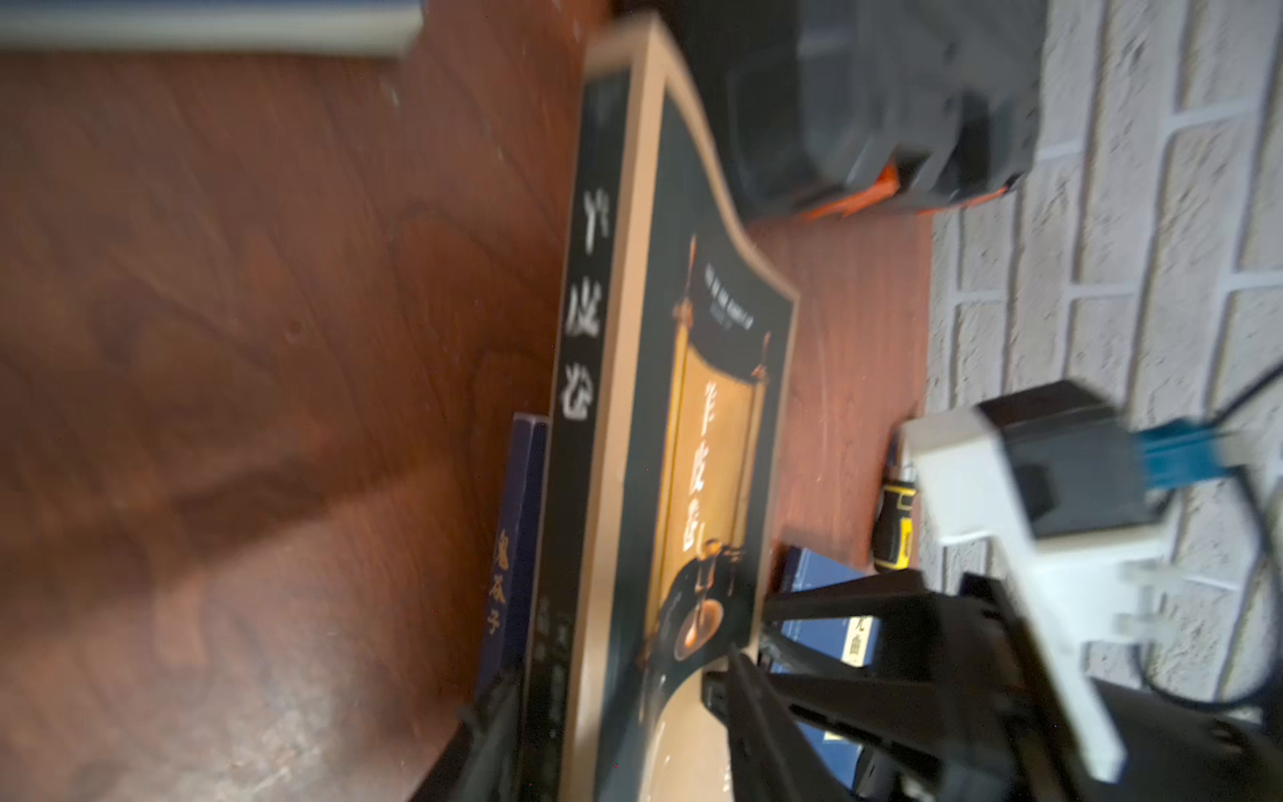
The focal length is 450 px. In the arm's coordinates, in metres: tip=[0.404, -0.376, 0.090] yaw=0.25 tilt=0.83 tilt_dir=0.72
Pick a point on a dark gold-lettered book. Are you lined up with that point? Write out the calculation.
Dark gold-lettered book: pixel (679, 310)
Going straight down, the gripper lands at: (633, 664)
Error right in the picture ≈ 0.012 m
Error up in the picture ≈ 0.069 m
Picture right, in the arm's axes = (cos(yaw), sin(yaw)) = (cos(0.25), sin(0.25)) = (0.969, 0.247)
Picture up, in the arm's axes = (-sin(yaw), cos(yaw)) = (-0.247, 0.969)
Move = error right × picture right + error up × picture up = 0.012 × (0.969, 0.247) + 0.069 × (-0.247, 0.969) = (-0.005, 0.070) m
Goal = tip + move = (0.404, -0.376) + (-0.005, 0.070) = (0.399, -0.306) m
Distance to move = √((-0.005)² + 0.070²) = 0.070 m
Lined up (within 0.02 m)? 0.070 ≥ 0.02, so no
